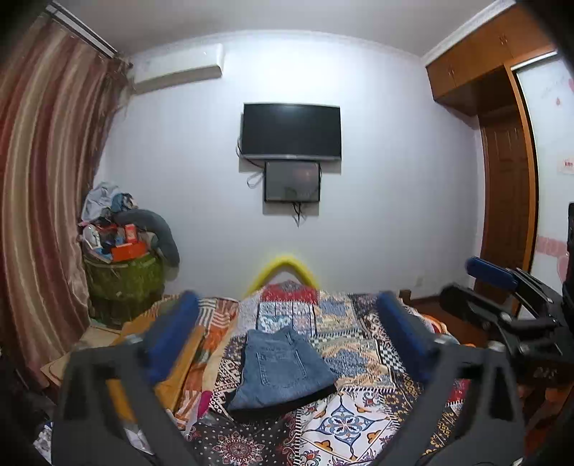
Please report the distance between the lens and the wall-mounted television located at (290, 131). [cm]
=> It's about 147.7 cm away.
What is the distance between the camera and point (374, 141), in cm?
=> Close to 158.7 cm.
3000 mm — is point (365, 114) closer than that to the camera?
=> yes
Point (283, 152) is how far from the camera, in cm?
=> 149.8 cm from the camera.
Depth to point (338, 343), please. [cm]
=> I'd say 62.0 cm.
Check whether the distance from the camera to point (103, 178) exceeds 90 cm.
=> yes
